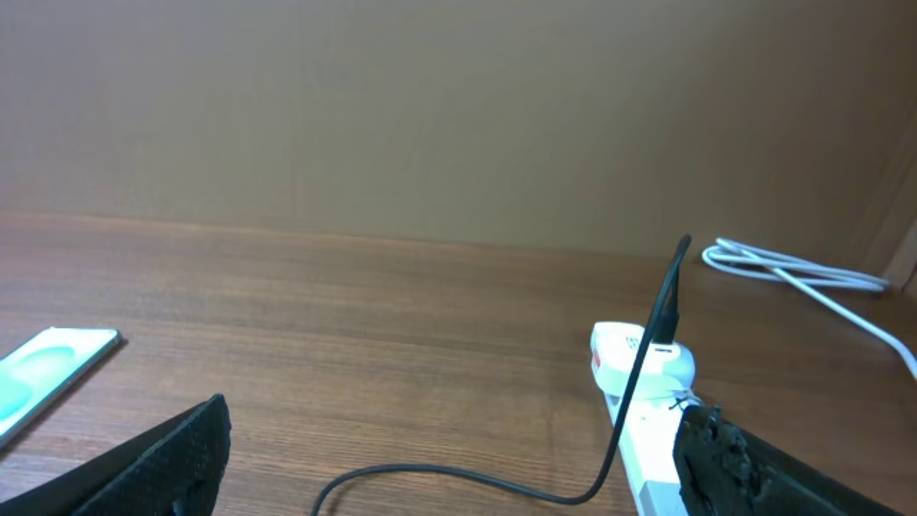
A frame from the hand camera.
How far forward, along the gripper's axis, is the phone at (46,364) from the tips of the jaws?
0.221 m.
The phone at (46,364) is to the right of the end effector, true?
No.
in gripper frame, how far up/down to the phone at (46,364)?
Down by 0.158 m.
